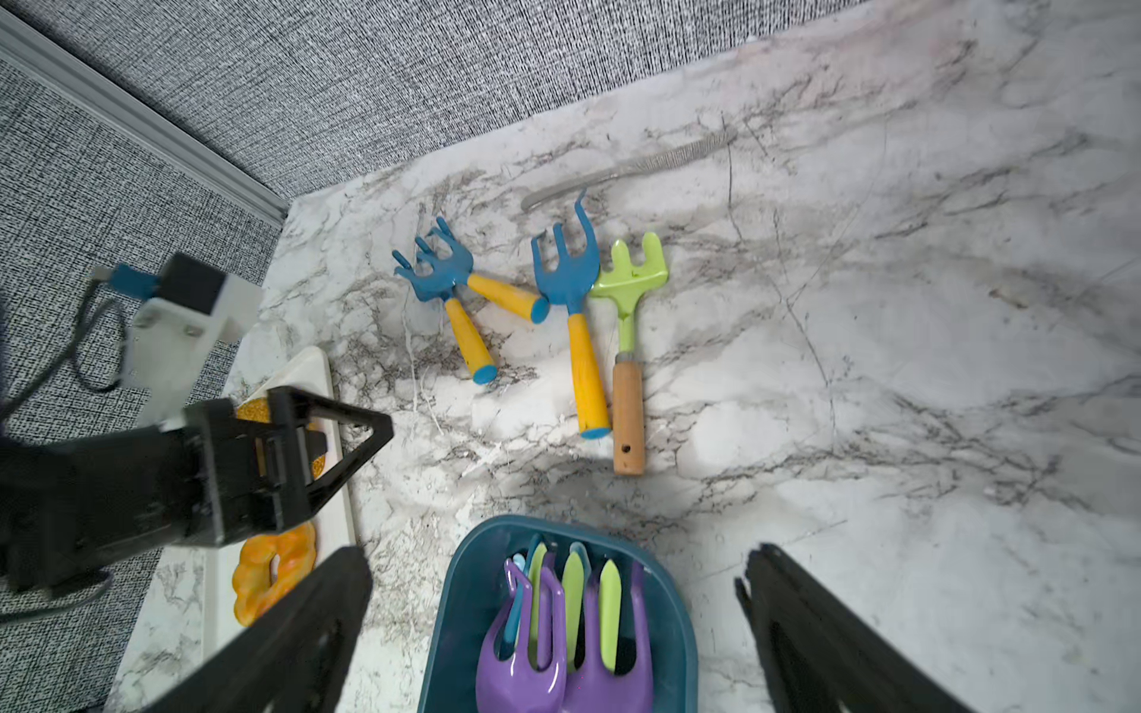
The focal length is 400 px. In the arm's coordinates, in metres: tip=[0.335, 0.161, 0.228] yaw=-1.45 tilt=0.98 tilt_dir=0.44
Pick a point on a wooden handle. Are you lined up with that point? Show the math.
Wooden handle: pixel (627, 369)
Spot straight below the gripper: (692, 557)
Error right in the image: about -0.029 m
Error up in the image: about 0.125 m
Image right, in the arm's axes = (cos(yaw), sin(yaw)) = (cos(-1.45), sin(-1.45)) = (0.121, -0.993)
Image up, in the arm's axes = (-sin(yaw), cos(yaw)) = (0.993, 0.121)
Move = error right * image right + error up * image up = -0.029 * (0.121, -0.993) + 0.125 * (0.993, 0.121) = (0.121, 0.044) m
Target = tip + move = (0.335, 0.161) + (0.121, 0.044) = (0.456, 0.205) m
Distance to move = sqrt(0.121^2 + 0.044^2) = 0.129 m
Lined up (within 0.02 m)? 0.129 >= 0.02, so no
